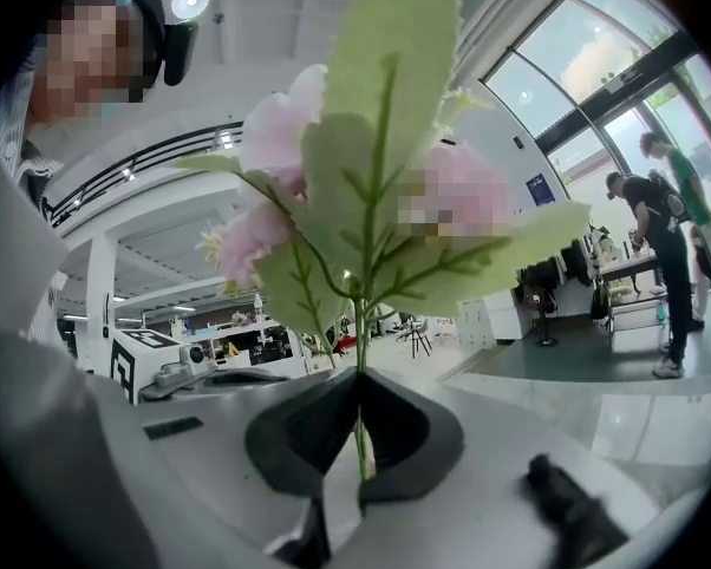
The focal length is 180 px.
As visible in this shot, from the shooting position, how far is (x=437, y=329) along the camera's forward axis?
4.398m

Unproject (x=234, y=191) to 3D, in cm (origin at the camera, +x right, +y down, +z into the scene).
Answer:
(-116.3, -88.0, 140.1)

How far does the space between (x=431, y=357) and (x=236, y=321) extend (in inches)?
148.29

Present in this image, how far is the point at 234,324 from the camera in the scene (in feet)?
4.454

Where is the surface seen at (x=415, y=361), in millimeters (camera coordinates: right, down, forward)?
(1298, 1701, 3628)

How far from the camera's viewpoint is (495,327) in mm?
2437

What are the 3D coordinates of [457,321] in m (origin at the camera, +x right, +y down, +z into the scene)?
(2.100, 0.777, 3.341)

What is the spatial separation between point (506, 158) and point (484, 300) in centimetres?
238.2

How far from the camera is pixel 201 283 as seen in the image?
1258 mm

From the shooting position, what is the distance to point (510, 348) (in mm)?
1982

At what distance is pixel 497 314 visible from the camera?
236.0cm

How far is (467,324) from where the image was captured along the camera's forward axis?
310.4 cm

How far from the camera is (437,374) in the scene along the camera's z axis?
286.7 centimetres

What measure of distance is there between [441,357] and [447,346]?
543 millimetres

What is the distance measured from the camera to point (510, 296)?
209.9cm
